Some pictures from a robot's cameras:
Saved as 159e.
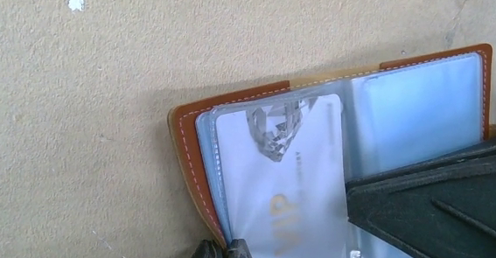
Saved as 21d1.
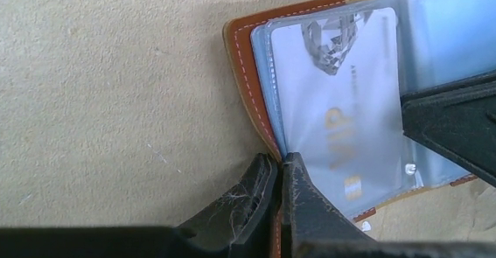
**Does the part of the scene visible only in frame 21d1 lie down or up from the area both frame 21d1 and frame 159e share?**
Down.

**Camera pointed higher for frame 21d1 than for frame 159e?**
No.

